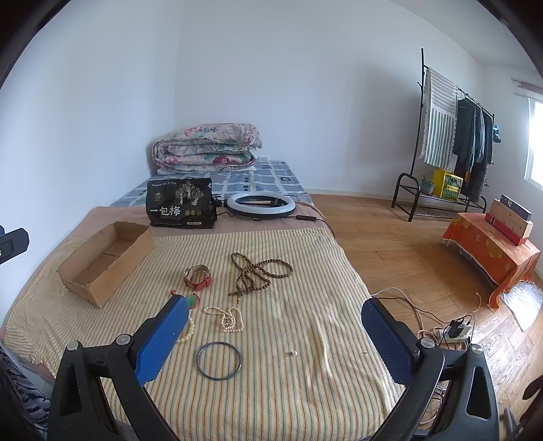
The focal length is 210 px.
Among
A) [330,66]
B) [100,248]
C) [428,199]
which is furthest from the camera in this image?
[428,199]

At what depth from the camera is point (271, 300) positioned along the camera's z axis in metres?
0.390

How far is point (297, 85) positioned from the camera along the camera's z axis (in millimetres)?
1460

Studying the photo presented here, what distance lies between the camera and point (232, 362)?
0.889 feet

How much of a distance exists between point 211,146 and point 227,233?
903 mm

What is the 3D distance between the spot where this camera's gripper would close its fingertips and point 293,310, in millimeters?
263

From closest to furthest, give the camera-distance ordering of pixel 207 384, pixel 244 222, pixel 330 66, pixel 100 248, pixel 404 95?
pixel 207 384 < pixel 100 248 < pixel 244 222 < pixel 330 66 < pixel 404 95

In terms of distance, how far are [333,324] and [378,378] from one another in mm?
132

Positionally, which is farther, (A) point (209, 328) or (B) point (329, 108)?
(B) point (329, 108)

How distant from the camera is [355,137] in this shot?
5.629 ft

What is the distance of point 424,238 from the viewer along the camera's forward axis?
1329 mm

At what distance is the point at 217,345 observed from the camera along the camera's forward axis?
295mm

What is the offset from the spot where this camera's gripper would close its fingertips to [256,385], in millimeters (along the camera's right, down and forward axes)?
(-25, 175, 109)

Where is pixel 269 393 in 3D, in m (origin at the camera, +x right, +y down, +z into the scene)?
(-0.005, 0.218, 0.229)

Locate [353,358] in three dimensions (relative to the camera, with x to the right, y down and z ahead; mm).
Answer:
(129, 198, 276)

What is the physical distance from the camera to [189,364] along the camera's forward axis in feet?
0.840

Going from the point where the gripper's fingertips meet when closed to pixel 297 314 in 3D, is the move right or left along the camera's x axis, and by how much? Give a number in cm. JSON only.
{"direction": "right", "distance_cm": 4.3}

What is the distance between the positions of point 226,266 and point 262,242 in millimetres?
131

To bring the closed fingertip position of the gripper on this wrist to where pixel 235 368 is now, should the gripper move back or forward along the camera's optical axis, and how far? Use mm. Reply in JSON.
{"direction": "forward", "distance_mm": 133}

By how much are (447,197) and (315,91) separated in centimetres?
164.1

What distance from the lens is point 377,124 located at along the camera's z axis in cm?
164.7

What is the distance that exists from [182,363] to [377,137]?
2199mm

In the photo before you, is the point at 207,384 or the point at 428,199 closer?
the point at 207,384

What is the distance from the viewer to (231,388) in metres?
0.231

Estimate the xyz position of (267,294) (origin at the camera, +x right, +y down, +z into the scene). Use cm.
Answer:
(-1.2, 11.6, 40.2)

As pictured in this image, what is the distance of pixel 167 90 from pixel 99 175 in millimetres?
1054

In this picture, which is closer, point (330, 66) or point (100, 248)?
point (100, 248)
